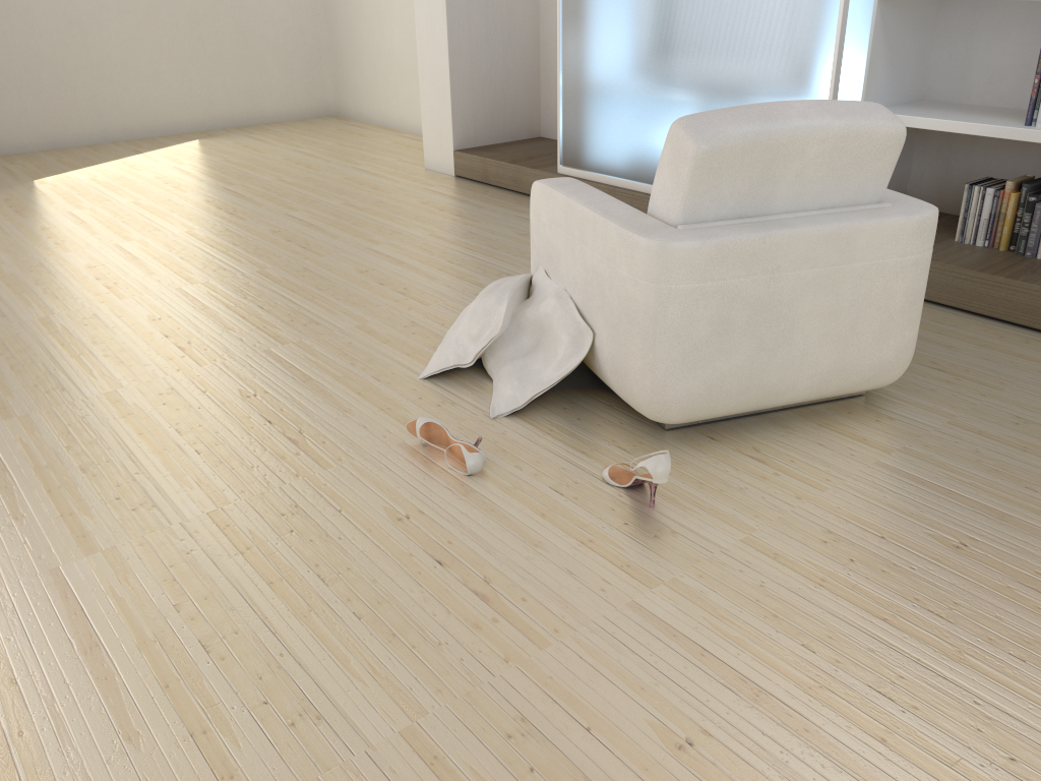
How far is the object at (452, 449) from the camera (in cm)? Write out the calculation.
Opposite edges: (406, 427), (485, 460)
Real size ≈ 23.2 cm
Size in the image = √((485 - 406)² + (460 - 427)²) = 86 px
Focal length ≈ 900 px
Depth = focal length · real size / size in the image = 900 · 23.2 / 86 = 242.8 cm
